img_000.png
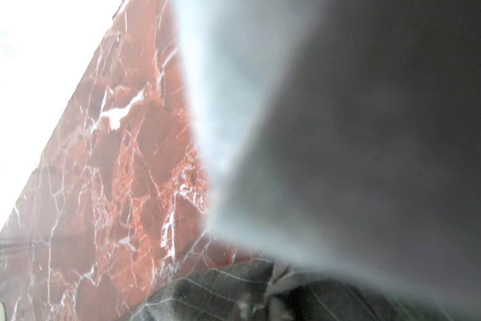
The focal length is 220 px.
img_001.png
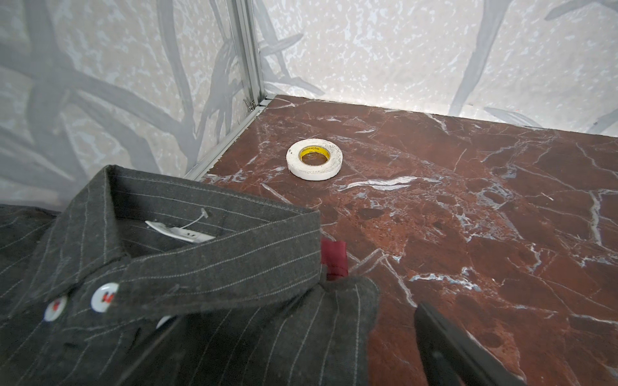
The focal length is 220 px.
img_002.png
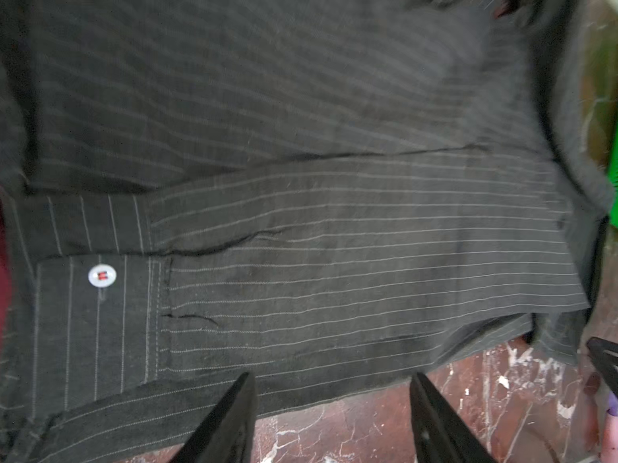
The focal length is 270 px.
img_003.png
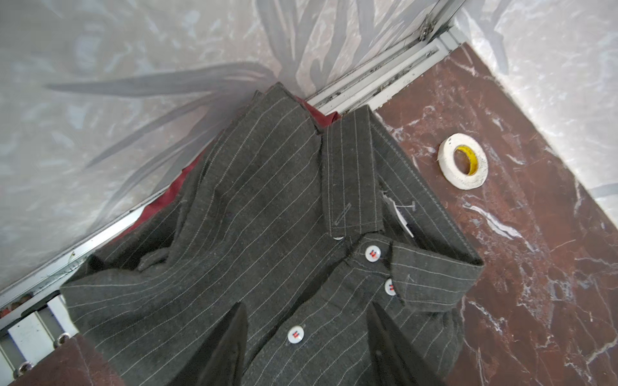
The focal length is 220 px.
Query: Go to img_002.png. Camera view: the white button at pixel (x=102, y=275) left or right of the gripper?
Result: left
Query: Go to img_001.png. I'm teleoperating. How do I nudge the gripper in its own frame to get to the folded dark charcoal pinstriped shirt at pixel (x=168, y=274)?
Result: left by 6.1 cm, up by 1.4 cm and forward by 1.0 cm
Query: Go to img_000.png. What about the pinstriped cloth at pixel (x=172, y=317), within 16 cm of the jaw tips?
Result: yes
